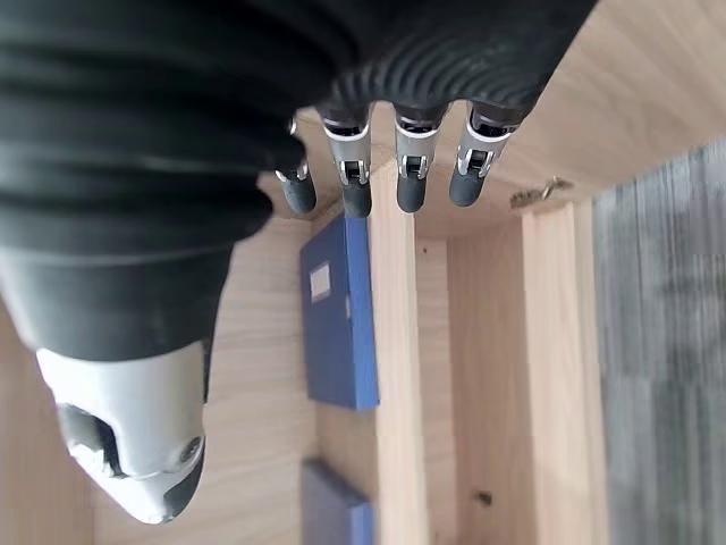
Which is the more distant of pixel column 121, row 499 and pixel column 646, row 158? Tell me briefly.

pixel column 646, row 158

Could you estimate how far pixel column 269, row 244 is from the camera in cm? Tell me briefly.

Its depth is about 67.0 centimetres.

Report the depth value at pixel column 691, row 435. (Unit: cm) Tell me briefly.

Somewhere near 52.2 centimetres.

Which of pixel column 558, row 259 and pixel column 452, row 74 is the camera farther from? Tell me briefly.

Pixel column 558, row 259 lies farther out.

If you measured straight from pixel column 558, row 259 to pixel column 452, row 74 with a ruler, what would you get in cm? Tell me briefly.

Approximately 64.0 centimetres.

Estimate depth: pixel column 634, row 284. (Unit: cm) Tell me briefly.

The camera is 59.1 centimetres from pixel column 634, row 284.

